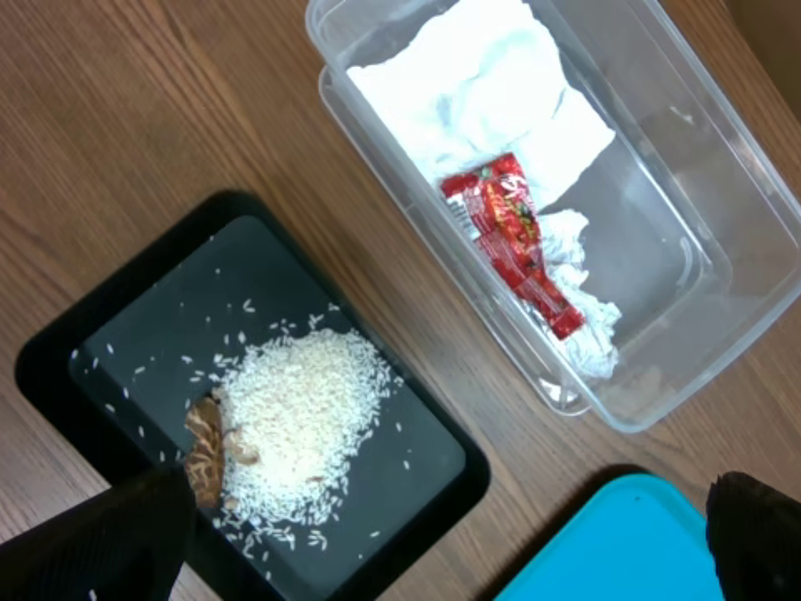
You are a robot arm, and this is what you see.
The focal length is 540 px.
The Euclidean distance from the gripper fingertips to the black tray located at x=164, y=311 is 0.35 m.
The Euclidean distance from the gripper fingertips to the red wrapper is 0.30 m.
